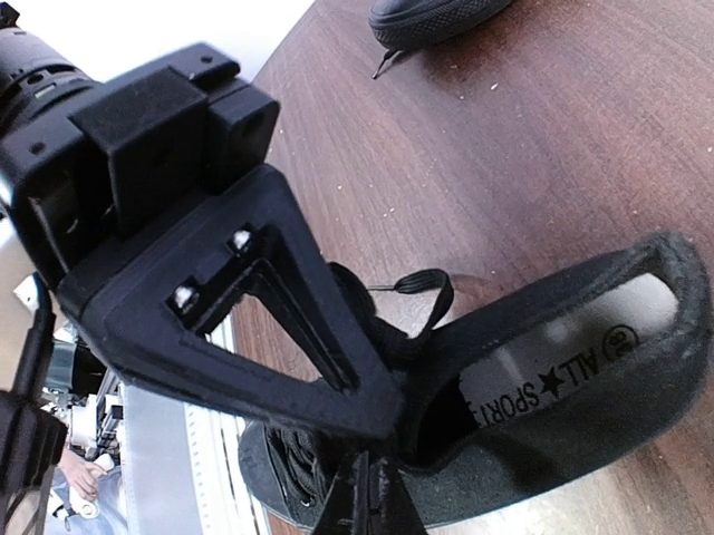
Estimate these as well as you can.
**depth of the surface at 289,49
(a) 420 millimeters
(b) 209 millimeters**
(a) 420 millimeters

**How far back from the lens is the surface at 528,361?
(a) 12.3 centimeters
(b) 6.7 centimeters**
(a) 12.3 centimeters

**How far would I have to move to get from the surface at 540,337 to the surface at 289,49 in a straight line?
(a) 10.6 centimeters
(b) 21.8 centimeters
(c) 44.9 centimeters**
(c) 44.9 centimeters

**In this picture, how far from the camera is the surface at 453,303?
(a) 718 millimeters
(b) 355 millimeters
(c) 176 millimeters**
(c) 176 millimeters

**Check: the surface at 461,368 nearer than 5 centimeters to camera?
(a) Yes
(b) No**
(b) No

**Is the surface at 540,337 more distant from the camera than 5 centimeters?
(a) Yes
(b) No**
(a) Yes

